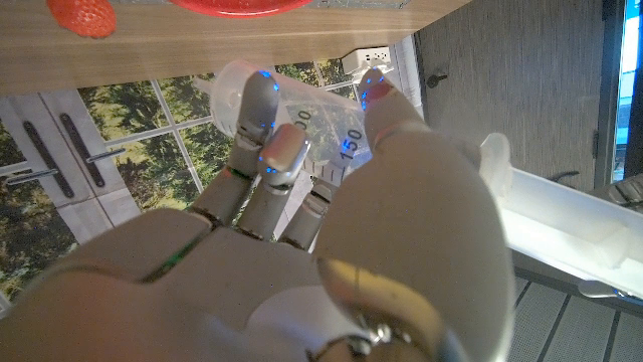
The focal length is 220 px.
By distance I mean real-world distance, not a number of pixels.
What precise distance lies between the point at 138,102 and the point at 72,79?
8.6 cm

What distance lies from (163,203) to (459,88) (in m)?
1.885

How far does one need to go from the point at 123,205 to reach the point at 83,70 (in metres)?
0.218

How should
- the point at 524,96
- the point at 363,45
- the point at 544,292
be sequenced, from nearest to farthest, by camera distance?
the point at 363,45 → the point at 524,96 → the point at 544,292

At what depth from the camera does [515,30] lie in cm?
130.8

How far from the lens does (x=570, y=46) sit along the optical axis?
1.190 meters

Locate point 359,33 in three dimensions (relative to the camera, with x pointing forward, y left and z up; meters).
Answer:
(0.512, -0.077, 0.326)

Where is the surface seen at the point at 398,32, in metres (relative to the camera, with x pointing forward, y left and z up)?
(0.586, -0.190, 0.376)

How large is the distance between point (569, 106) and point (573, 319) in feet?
3.977

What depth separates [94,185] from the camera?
412mm

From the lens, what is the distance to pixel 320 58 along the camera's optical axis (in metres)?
0.618

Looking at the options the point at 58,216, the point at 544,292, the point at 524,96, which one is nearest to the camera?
the point at 58,216

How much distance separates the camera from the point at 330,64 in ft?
2.144

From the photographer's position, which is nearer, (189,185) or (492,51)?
(189,185)

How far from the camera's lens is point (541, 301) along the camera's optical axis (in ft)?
5.203

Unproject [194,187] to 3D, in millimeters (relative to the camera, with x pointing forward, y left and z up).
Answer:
(496, 289, 3)

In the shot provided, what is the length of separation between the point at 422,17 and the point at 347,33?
0.189 metres

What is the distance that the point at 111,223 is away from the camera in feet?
1.407

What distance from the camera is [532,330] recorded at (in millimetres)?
1491

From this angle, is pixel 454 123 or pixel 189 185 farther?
pixel 454 123

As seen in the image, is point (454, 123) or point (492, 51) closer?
point (492, 51)

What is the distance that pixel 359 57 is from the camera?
24.52 inches

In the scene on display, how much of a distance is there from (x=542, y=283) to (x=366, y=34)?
7.104ft
